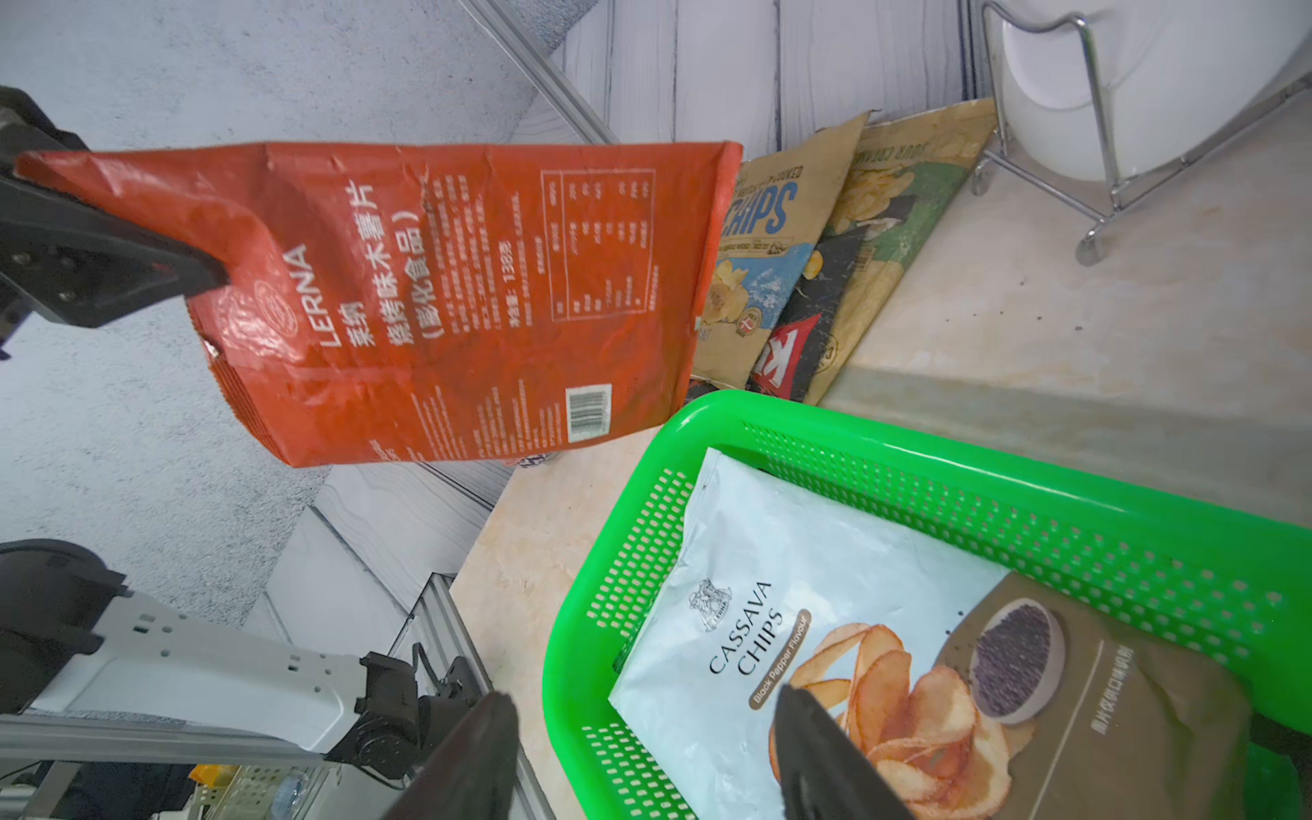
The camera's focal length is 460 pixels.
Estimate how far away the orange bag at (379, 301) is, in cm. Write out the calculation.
Actual span ≈ 13.7 cm
Edge pixels: (379, 145), (379, 460)
Apparent span = 460 - 145 = 315 px
Depth = focal length × actual span / apparent span = 460 × 13.7 / 315 = 20.0 cm
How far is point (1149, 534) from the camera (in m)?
0.17
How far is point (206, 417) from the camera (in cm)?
57.7
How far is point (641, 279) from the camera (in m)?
0.22
